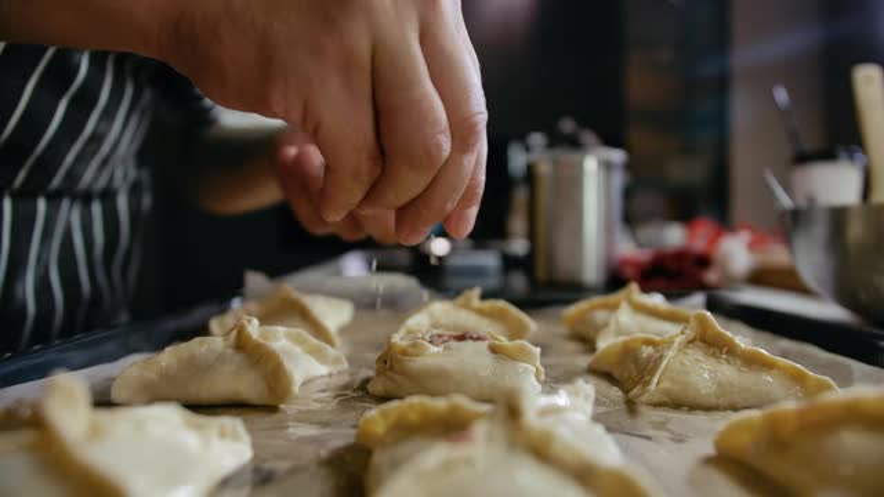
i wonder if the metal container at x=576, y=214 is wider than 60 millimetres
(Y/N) Y
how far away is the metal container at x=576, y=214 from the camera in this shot 37 inches
